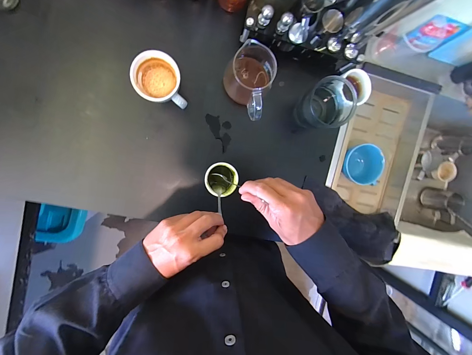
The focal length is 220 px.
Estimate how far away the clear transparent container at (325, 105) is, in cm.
44.7
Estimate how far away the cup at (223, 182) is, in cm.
45.4
